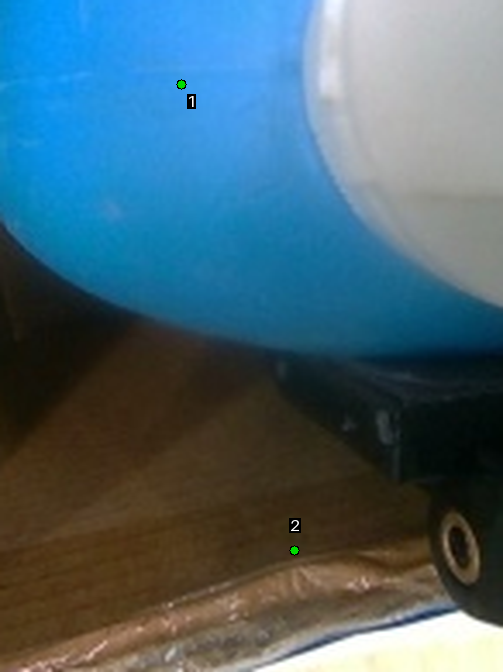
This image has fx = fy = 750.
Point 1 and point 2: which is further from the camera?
Point 2 lies farther out.
